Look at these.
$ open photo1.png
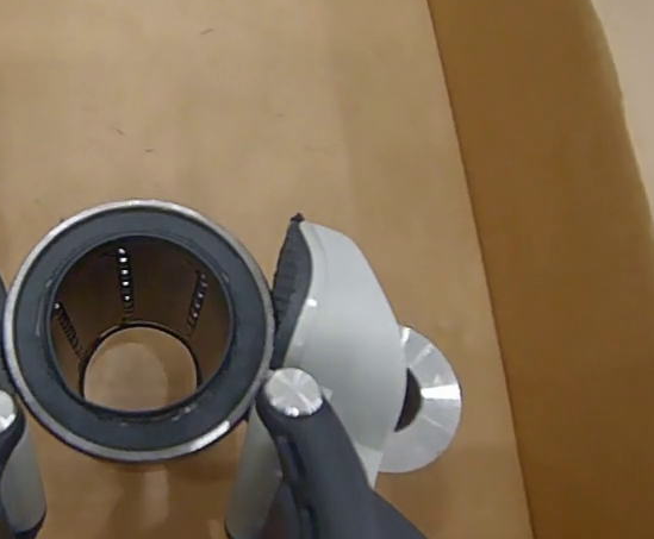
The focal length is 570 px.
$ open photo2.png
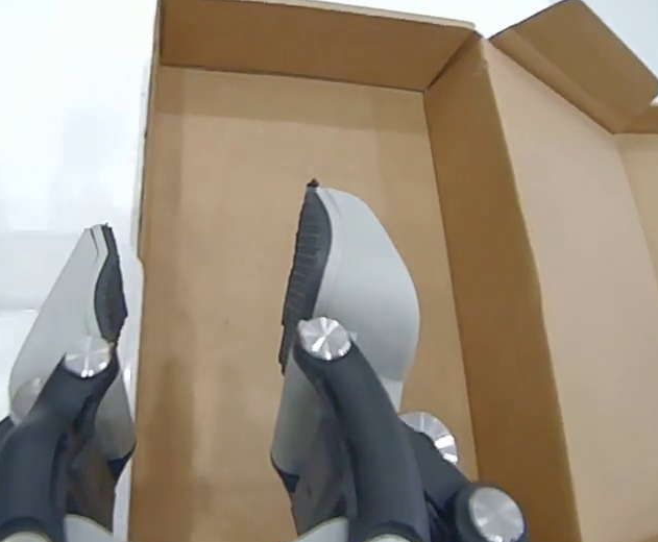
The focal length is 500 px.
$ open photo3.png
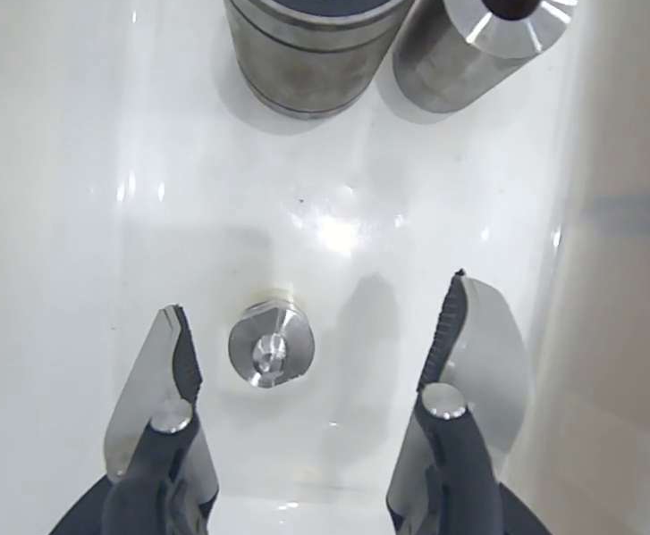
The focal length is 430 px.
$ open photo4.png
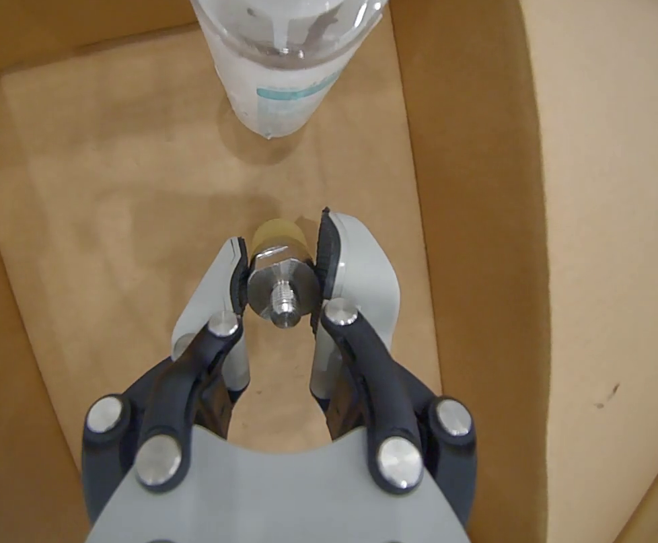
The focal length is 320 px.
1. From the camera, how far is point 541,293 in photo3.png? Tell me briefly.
Approximately 0.176 metres.
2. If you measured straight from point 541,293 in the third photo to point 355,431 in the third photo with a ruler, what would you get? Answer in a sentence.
It's about 0.097 metres.
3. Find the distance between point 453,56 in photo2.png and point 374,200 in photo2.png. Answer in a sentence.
It comes to 0.120 metres.
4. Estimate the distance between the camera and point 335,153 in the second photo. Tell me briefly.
Close to 0.354 metres.
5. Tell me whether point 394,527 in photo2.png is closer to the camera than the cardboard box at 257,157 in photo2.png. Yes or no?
Yes
